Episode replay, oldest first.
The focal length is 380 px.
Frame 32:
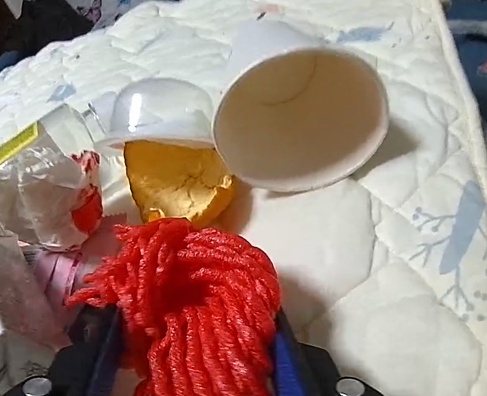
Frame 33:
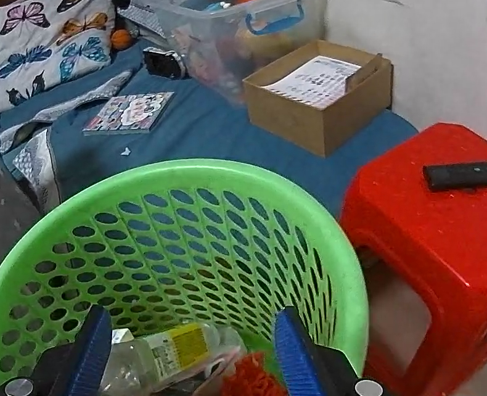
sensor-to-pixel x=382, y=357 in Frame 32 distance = 11.5 cm
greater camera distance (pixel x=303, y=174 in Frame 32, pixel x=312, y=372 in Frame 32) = Pixel x=303, y=174 in Frame 32
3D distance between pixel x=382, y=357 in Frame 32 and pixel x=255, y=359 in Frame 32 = 4.9 cm
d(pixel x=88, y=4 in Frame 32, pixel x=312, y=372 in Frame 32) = 185.6 cm
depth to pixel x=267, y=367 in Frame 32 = 9.6 cm
